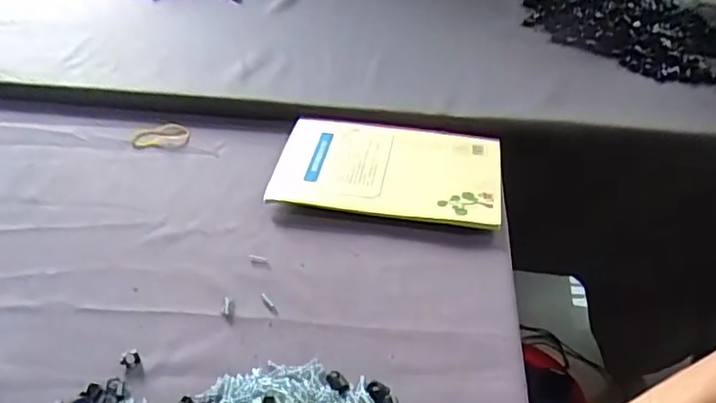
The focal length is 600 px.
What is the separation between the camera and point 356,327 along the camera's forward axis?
439mm

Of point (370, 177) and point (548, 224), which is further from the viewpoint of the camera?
point (548, 224)

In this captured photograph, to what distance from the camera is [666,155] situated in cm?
64.0

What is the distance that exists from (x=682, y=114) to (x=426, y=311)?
39.4cm

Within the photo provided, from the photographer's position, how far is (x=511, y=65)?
0.812 m

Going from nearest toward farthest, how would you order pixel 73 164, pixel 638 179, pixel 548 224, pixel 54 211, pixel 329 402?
pixel 329 402
pixel 54 211
pixel 73 164
pixel 638 179
pixel 548 224

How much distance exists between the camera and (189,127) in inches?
25.66

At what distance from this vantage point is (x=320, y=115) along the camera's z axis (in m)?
0.651

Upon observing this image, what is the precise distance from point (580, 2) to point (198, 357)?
70.0 cm

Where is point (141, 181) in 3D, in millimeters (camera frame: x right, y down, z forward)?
(-204, -17, 585)

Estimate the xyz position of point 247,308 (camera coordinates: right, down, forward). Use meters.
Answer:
(-0.082, 0.082, 0.451)

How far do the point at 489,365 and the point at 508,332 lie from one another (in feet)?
0.109

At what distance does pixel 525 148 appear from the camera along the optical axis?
650 mm

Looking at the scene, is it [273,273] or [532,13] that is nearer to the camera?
[273,273]

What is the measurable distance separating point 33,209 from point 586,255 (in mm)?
632

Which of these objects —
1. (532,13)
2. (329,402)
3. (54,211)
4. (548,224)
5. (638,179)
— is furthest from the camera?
(532,13)

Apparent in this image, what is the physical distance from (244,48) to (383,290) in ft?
1.761

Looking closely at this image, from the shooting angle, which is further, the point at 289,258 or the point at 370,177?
the point at 370,177

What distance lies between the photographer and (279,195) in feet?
1.763

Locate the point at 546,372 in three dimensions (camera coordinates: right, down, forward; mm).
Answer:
(320, 289, 967)

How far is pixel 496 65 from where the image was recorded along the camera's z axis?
2.718 ft

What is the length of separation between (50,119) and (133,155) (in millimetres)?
115

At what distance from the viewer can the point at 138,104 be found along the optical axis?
67.5cm
